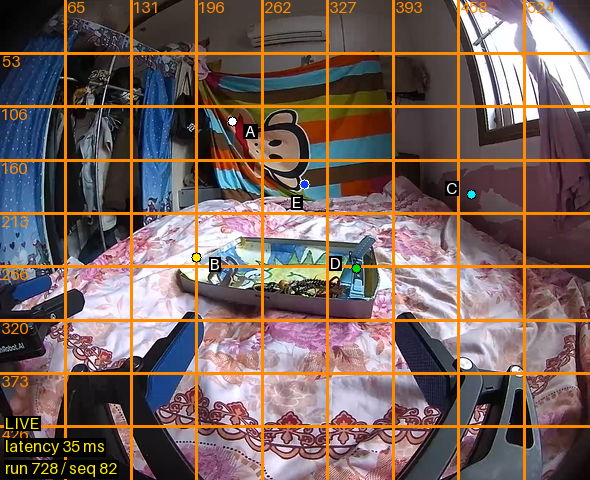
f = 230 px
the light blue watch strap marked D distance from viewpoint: 0.34 meters
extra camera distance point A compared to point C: 0.54 meters
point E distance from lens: 1.73 meters
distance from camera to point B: 0.49 meters
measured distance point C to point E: 1.22 meters
